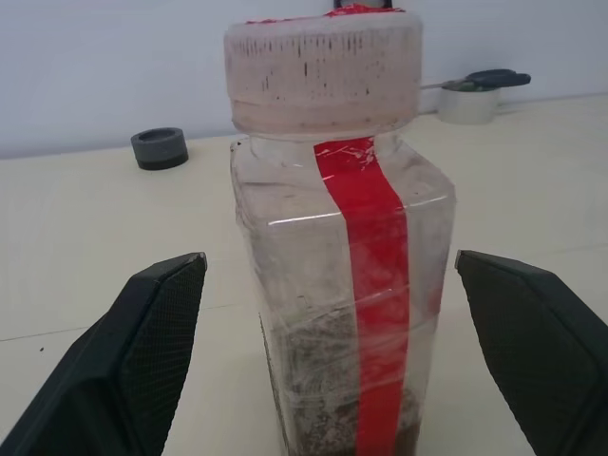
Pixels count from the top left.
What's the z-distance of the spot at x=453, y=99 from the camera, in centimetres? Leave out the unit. 55.0
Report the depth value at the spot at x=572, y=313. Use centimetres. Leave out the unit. 6.5
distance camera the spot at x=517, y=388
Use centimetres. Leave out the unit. 7.6
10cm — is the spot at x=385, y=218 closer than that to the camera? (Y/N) Y
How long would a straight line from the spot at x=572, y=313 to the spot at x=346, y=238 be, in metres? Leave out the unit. 0.042
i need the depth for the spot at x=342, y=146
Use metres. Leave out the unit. 0.078
